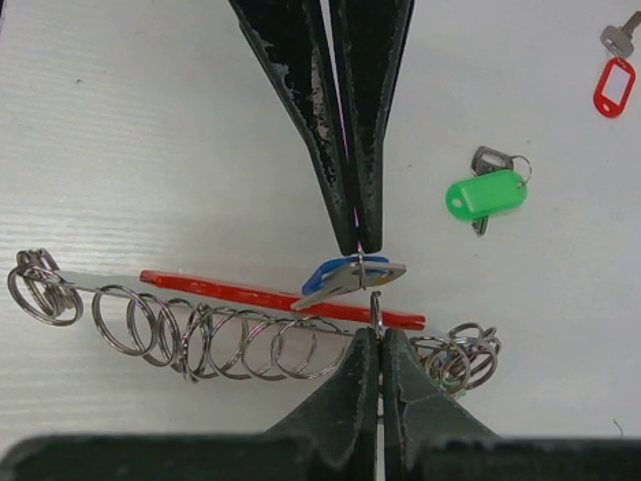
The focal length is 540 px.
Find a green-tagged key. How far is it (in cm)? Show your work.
Pixel: (476, 197)
Edge pixels: (480, 175), (491, 214)
Size in pixels = sqrt((491 - 480)^2 + (214 - 175)^2) = 41 px
Physical size ≈ 2.2 cm
Distance from the camera = focal length * physical size / size in pixels = 540 * 2.2 / 41 = 29.0 cm
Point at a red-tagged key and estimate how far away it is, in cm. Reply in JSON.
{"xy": [618, 77], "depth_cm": 35.0}
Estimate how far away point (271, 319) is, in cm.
23.0
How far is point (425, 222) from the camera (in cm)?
27.4
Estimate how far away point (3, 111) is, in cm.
22.0
